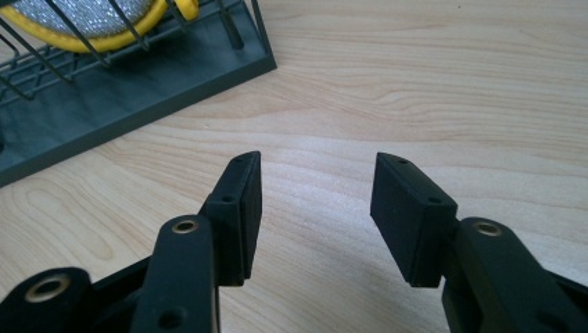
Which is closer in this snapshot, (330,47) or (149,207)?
(149,207)

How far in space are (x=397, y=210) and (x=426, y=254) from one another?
0.01 m

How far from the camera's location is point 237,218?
73 millimetres

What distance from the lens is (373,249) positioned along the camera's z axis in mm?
136

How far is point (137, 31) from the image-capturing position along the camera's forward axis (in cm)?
19.5

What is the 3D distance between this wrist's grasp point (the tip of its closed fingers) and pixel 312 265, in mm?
47

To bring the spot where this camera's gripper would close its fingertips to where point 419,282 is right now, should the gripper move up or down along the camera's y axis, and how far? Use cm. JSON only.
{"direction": "down", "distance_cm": 2.4}

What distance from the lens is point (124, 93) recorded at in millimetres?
220

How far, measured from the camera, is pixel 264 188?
0.17 m

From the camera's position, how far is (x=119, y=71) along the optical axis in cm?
22.7

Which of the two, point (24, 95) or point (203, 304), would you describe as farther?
point (24, 95)

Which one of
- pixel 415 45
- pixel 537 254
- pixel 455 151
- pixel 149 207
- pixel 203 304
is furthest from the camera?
pixel 415 45

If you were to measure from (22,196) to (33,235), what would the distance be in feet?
0.14

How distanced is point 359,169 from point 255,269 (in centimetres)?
7.3

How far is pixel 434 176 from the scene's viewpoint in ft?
0.49

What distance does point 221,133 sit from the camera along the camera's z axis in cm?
19.8

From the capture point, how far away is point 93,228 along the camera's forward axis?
0.18 meters

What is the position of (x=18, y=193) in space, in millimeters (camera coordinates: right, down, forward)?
(-195, 19, 212)

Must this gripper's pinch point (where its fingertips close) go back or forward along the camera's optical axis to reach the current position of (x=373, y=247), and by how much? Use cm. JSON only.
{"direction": "forward", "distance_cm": 2.4}

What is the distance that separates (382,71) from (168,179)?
6.00 inches

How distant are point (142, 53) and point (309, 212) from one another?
0.604 feet

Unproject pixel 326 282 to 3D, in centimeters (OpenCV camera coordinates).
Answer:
(1.5, 5.1, 13.3)

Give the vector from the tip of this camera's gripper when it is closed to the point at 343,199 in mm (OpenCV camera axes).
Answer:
(16, 10, 40)

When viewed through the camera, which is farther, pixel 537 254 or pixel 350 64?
pixel 350 64

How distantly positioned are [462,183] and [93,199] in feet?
0.70

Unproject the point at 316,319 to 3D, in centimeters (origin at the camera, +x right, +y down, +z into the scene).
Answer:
(1.0, 6.4, 12.5)

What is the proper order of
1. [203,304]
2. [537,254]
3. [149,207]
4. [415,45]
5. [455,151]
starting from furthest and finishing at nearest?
[415,45]
[149,207]
[455,151]
[537,254]
[203,304]
